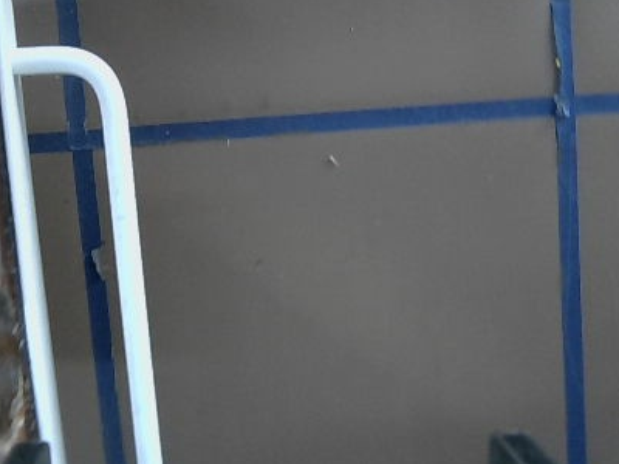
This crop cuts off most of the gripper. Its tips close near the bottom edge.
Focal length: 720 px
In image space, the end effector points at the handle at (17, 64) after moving up.
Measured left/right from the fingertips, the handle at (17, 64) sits sixty-five millimetres left.
